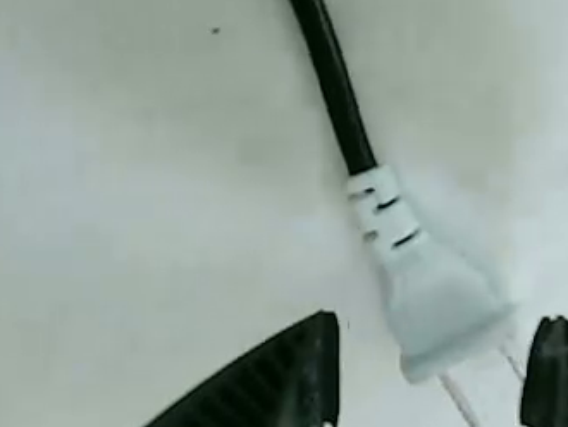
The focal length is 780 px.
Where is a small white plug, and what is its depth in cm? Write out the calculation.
Pixel: (450, 310)
Opposite edges: (384, 300), (482, 269)
Size in the image = sqrt((482 - 384)^2 + (300 - 269)^2) = 103 px
Real size: about 1.9 cm
Depth = focal length * real size / size in the image = 780 * 1.9 / 103 = 14.4 cm
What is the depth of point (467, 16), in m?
0.123
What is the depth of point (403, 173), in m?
0.135
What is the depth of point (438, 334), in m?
0.146
